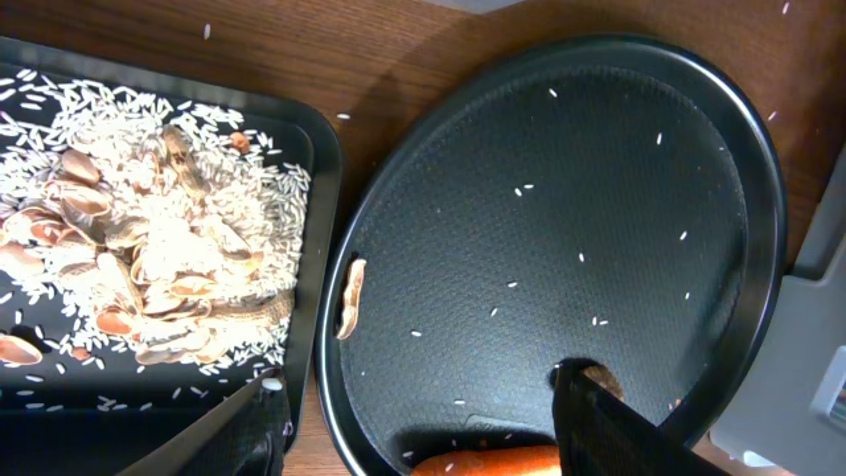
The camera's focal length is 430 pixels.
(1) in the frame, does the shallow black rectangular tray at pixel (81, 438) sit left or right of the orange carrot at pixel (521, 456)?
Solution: left
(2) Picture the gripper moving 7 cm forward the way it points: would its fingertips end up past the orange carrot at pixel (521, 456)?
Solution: no
